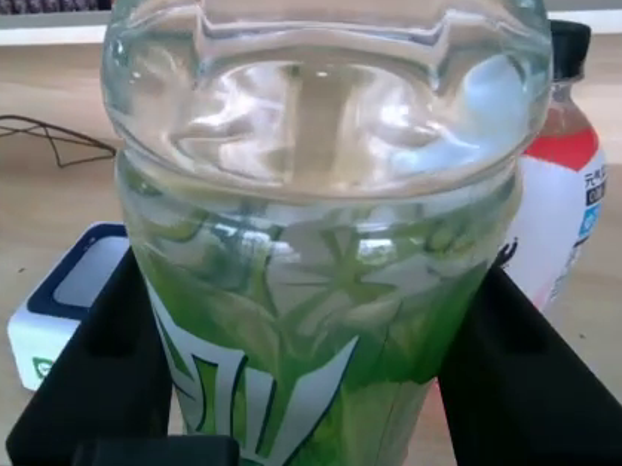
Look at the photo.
| measured depth of pixel 89,23 | 54.5 centimetres |
| closest between pixel 581,43 and pixel 54,239 | pixel 581,43 |
| pixel 0,186 z-depth | 59.5 centimetres |
| camera depth of pixel 30,64 | 68.6 centimetres |
| nearest to cam (pixel 6,370|pixel 8,85) | pixel 6,370 |
| straight-line distance pixel 54,239 to pixel 30,64 | 35.9 centimetres |
